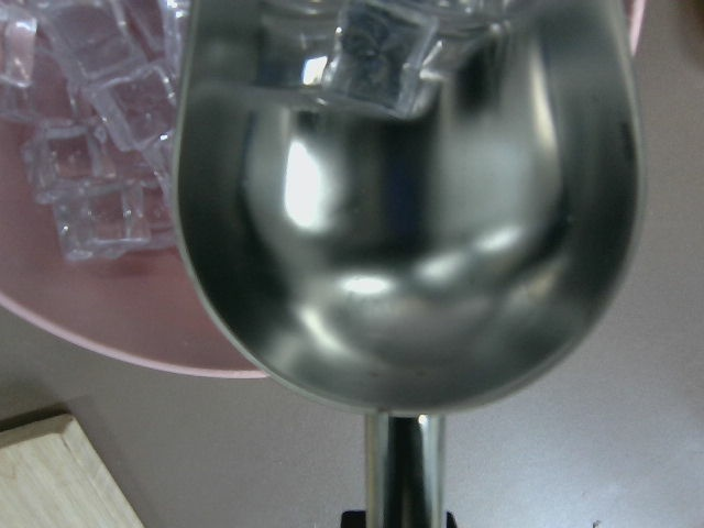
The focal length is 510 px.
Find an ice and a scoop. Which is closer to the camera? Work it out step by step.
Ice: at (18, 24), depth ≈ 14.9 cm
Scoop: at (404, 268), depth ≈ 12.6 cm
Comparison: 12.6 < 14.9
Closer to the camera: scoop
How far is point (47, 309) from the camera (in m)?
0.15
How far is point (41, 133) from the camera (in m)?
0.16
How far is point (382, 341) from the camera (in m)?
0.12
